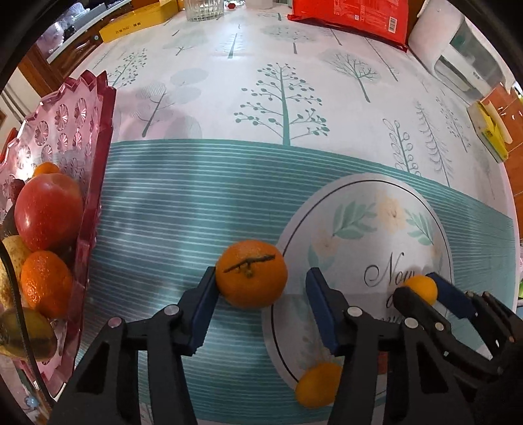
Input: Is the orange seen at (251, 269)'s width bigger than 1.6 cm? (yes/no)
Output: yes
Input: What's the camera depth reading for the orange seen at (251, 269)? Give it in centimeters.
Output: 9.7
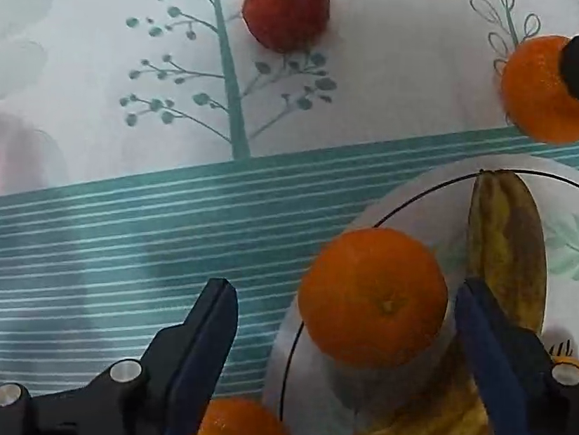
Input: What's the camera depth reading for the orange seen at (372, 299)? Give it in centimeters.
Output: 11.6
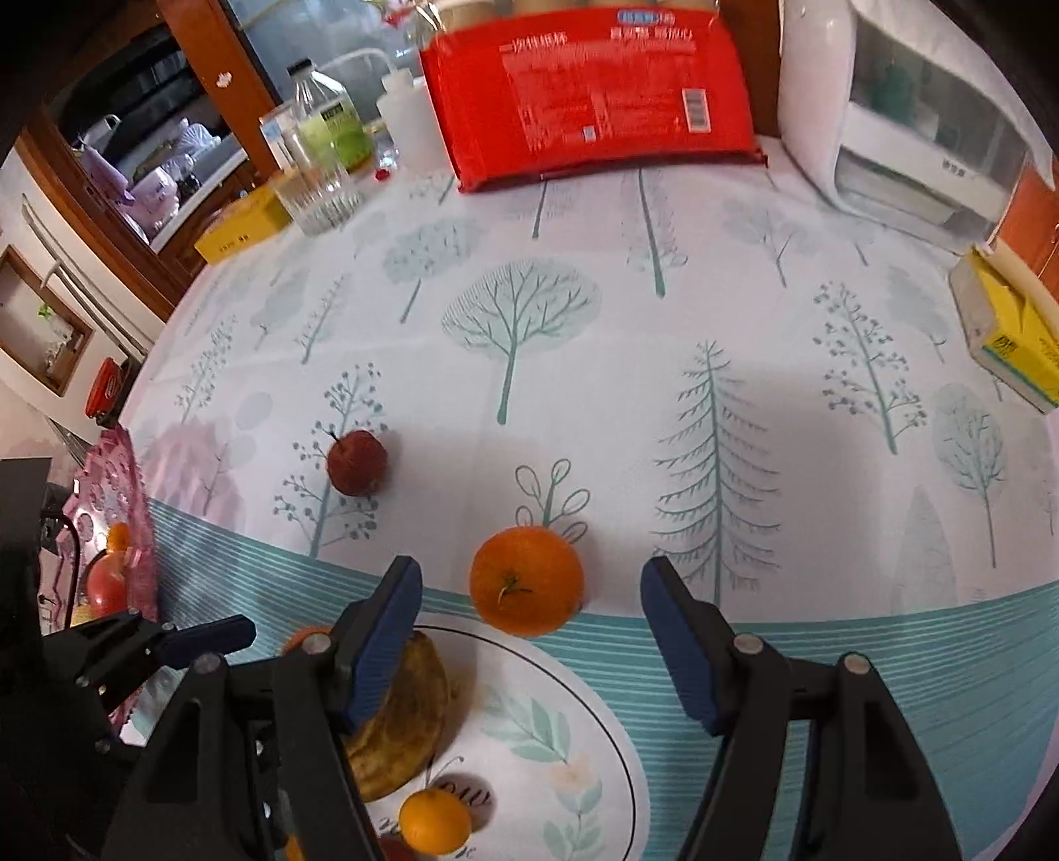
Input: What's the camera depth reading for the white plate? Give it in centimeters.
Output: 13.8
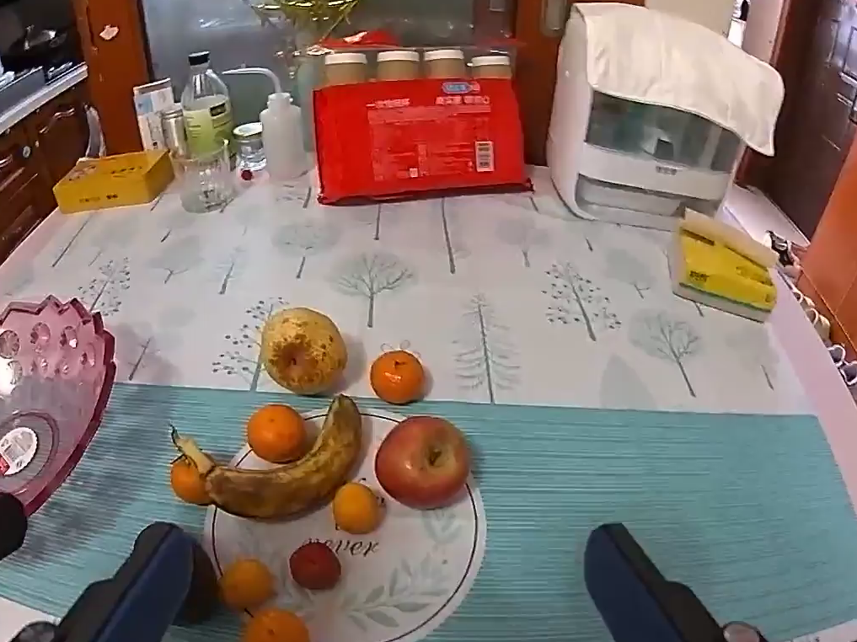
Input: What's the camera depth reading for the red apple seen at (425, 454)? Give it in centimeters.
Output: 33.9
